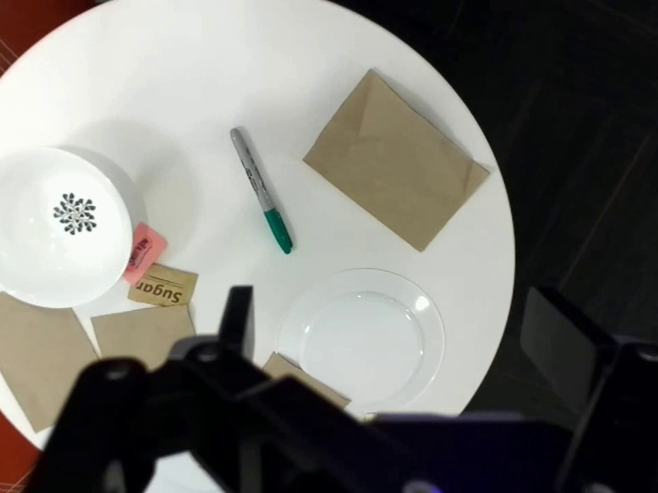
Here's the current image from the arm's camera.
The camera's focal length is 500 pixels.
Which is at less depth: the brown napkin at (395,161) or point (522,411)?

Pretty sure it's the brown napkin at (395,161).

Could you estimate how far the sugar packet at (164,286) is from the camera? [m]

Looks like 0.518 meters.

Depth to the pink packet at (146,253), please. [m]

Looks like 0.507 meters.

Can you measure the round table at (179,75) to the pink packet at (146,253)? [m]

Approximately 0.180 meters.

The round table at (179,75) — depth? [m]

The camera is 0.467 meters from the round table at (179,75).

